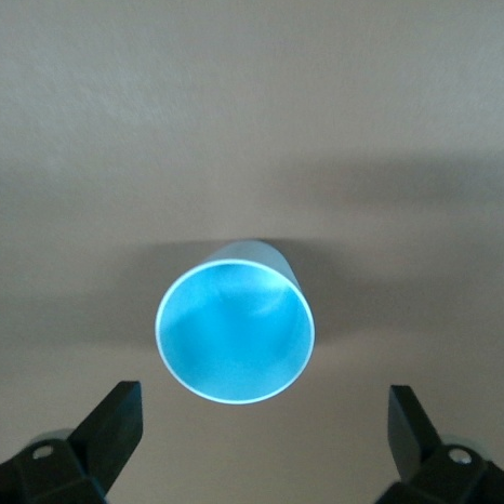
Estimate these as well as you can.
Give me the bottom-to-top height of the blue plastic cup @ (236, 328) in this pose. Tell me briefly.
It's 7.7 cm tall.
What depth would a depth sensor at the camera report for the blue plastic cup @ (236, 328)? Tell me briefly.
Estimated at 27.6 cm.
